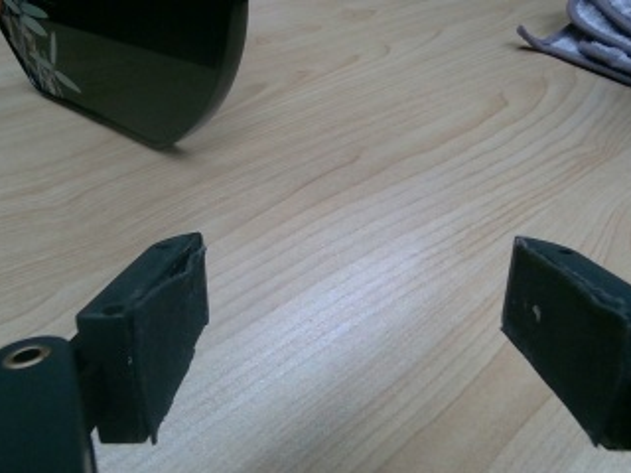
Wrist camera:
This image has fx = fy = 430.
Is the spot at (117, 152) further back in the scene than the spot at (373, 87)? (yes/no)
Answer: No
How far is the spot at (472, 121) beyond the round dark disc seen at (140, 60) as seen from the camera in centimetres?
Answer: 7.1
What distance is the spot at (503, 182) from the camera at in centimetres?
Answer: 22.7
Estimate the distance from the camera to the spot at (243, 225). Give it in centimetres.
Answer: 19.2
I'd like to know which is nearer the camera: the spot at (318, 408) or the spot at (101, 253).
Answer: spot at (318, 408)
